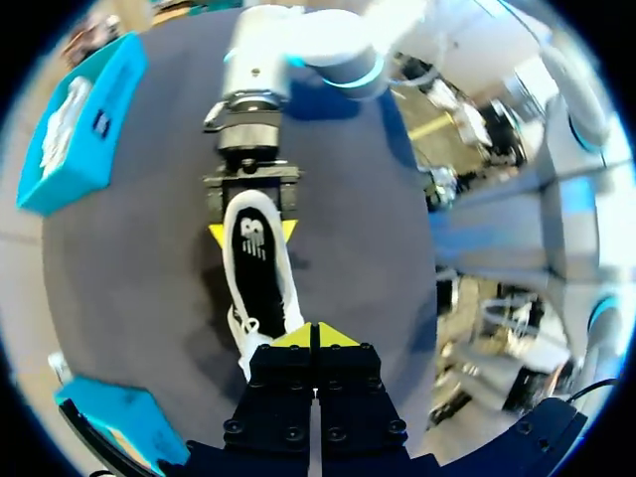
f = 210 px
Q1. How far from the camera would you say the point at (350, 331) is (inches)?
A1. 13.6 inches

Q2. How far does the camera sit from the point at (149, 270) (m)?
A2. 0.265 metres

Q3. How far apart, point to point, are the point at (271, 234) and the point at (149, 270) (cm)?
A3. 22.4 centimetres

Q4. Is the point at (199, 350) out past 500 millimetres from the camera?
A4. No

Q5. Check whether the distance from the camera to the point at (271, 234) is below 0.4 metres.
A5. Yes

